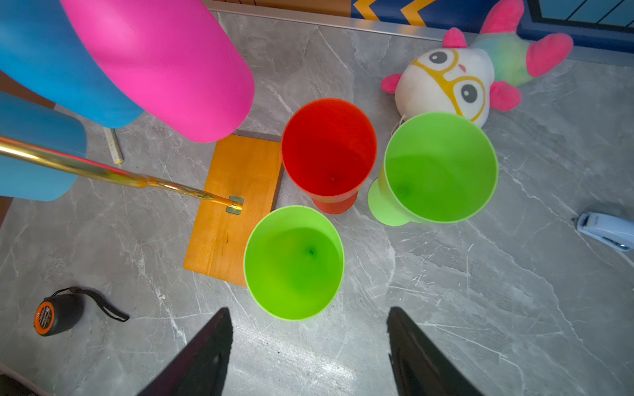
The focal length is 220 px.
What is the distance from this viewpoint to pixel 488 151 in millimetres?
171

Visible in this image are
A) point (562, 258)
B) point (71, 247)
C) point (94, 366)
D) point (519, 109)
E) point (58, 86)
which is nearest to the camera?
point (58, 86)

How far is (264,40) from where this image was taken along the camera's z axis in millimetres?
421

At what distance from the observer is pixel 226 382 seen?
0.33 metres

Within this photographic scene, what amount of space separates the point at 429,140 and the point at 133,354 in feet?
1.68

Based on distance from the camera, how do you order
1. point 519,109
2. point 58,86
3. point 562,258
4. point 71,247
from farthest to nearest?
point 71,247, point 519,109, point 562,258, point 58,86

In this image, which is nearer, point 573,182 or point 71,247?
point 573,182

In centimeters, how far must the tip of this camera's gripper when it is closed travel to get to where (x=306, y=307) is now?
10.2

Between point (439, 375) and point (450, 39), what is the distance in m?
0.37

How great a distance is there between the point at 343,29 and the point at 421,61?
17.7 cm

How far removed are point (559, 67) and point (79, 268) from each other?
0.84 metres

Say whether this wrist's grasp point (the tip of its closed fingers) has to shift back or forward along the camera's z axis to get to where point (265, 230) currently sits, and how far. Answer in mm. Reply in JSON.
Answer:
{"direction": "forward", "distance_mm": 105}

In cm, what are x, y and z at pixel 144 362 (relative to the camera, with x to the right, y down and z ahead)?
(-26.0, 25.2, 35.0)

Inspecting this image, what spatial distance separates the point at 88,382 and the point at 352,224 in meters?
0.49

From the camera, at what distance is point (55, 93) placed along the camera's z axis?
163mm

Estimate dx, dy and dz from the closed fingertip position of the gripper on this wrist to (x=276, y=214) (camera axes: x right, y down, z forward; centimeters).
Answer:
(-2.8, -3.2, 9.7)

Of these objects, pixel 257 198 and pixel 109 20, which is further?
pixel 257 198

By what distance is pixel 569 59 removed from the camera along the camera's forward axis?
1.079 feet

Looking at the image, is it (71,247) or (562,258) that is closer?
(562,258)

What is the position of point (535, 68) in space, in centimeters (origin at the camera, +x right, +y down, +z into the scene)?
(28.4, -14.5, 27.9)

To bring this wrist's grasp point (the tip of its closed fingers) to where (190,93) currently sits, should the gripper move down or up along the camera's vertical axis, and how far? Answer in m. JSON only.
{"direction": "up", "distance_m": 0.107}

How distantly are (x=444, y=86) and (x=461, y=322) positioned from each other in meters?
0.28

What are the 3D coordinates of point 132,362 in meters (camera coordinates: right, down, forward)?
(-0.282, 0.254, 0.353)

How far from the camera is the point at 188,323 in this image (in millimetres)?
350

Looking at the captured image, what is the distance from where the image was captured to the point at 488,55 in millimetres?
283

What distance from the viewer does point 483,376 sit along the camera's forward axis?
279 millimetres

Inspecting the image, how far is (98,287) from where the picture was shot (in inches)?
15.17
